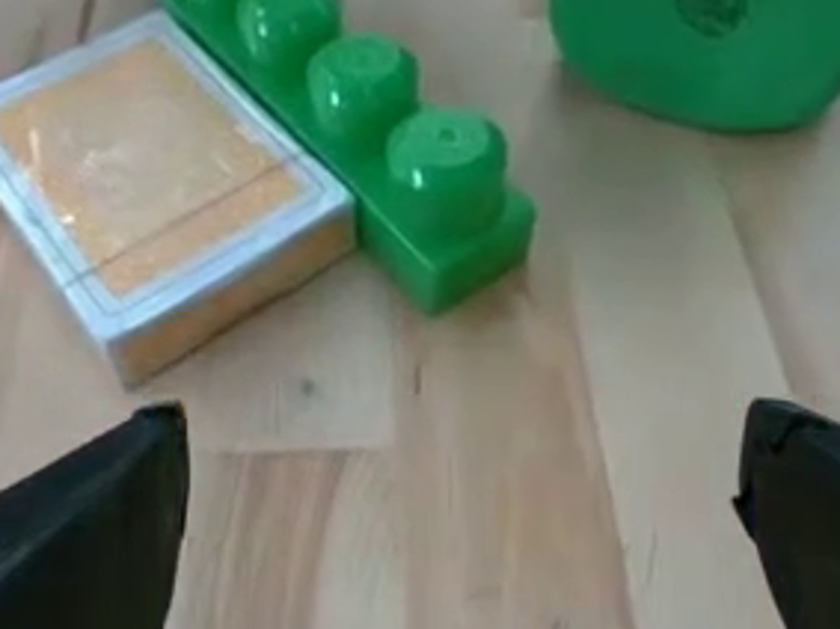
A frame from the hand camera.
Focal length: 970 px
Hit the orange picture card at (176,209) sideways toward the farthest side edge of the frame. Which way is that, right or left?
(1) right
(2) left

(1)

Which way should the wrist shift in the image, left or right, to go from hovering above the long green brick at (420,155) to hovering above the orange picture card at (176,209)?
(1) left
(2) right

(1)

